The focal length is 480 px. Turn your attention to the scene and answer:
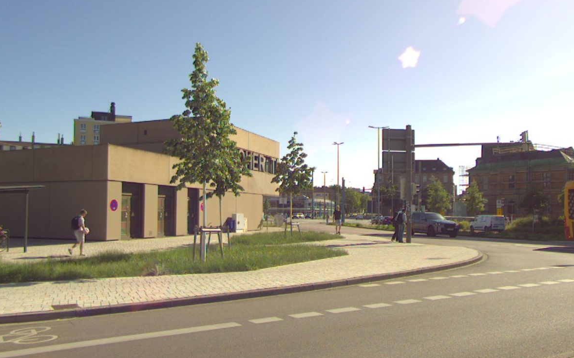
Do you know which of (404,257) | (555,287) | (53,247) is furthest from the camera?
(53,247)

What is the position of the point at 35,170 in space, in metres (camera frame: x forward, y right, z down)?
(24.37, -13.15, -0.44)

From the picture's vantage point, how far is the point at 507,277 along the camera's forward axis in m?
10.5

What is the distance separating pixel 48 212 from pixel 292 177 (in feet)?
42.5

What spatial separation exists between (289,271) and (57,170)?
17417 millimetres

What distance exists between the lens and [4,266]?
35.4 ft

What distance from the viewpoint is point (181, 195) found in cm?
2872

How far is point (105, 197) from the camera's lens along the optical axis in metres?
22.6

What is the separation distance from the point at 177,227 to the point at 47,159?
8.13 meters

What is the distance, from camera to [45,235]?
23778mm

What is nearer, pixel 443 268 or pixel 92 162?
pixel 443 268

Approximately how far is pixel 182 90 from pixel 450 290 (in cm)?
886

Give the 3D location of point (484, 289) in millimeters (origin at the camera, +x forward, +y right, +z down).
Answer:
(8949, 3602, 1943)

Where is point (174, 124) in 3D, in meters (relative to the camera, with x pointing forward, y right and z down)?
(14.01, -3.31, -1.55)

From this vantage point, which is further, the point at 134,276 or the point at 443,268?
the point at 443,268

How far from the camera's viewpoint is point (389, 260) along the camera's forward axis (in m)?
13.6

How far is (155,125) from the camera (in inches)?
1291

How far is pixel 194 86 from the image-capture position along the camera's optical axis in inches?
543

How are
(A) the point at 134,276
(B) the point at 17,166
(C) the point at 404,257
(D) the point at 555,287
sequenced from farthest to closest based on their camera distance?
1. (B) the point at 17,166
2. (C) the point at 404,257
3. (A) the point at 134,276
4. (D) the point at 555,287

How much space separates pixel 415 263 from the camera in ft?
41.7

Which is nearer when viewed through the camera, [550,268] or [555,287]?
[555,287]

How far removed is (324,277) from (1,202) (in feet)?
73.3

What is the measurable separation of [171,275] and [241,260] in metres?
2.51
